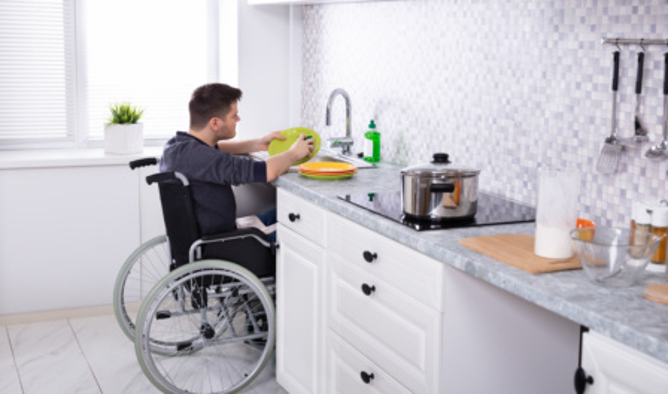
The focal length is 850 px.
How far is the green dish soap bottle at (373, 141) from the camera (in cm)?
358.8
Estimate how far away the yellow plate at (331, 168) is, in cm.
324.4
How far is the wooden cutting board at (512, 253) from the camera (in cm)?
205.3
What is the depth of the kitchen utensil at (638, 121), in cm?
219.9
